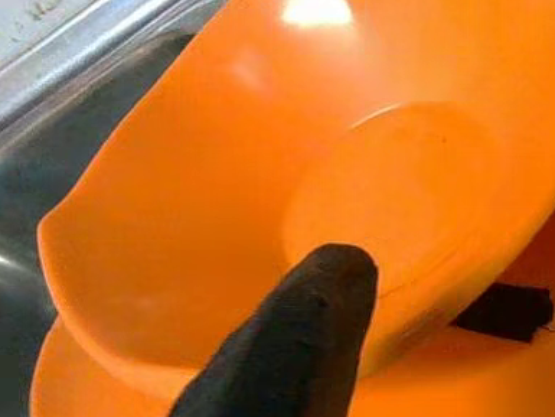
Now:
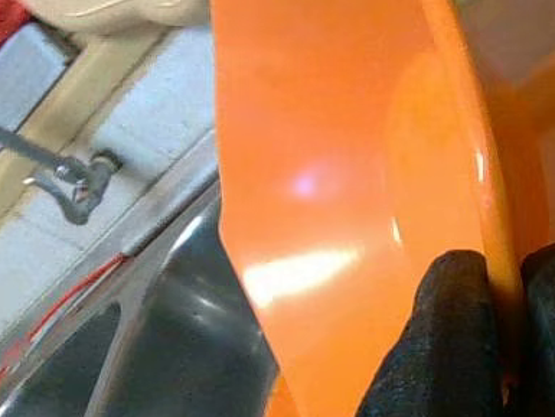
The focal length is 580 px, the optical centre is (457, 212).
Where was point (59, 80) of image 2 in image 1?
out of view
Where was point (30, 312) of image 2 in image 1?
out of view
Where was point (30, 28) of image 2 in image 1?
out of view
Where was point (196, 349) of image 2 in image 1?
out of view
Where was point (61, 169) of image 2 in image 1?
out of view
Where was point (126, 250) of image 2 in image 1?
out of view
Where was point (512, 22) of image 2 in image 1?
out of view
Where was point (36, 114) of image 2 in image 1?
out of view
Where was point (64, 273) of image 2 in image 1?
out of view
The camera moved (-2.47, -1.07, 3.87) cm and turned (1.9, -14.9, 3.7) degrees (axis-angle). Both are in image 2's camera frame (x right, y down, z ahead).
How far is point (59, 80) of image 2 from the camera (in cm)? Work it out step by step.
Match in image 1: out of view, so can't triangulate
Estimated depth ≈ 58.5 cm
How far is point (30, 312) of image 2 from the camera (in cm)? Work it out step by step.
Match in image 1: out of view, so can't triangulate
Estimated depth ≈ 73.6 cm
